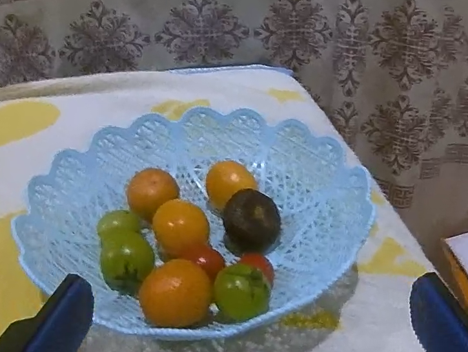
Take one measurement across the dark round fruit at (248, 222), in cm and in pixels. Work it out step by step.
True size ≈ 3.7 cm
Opposite edges: (224, 229), (279, 214)
Size in the image = √((279 − 224)² + (229 − 214)²) = 57 px
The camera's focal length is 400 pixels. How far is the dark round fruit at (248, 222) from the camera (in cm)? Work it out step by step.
Distance from the camera = focal length × true size / size in the image = 400 × 3.7 / 57 = 26.0 cm
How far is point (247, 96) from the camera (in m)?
0.46
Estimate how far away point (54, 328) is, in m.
0.08
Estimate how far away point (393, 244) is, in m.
0.26
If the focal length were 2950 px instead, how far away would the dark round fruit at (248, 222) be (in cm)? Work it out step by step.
Distance from the camera = focal length × true size / size in the image = 2950 × 3.7 / 57 = 191.5 cm
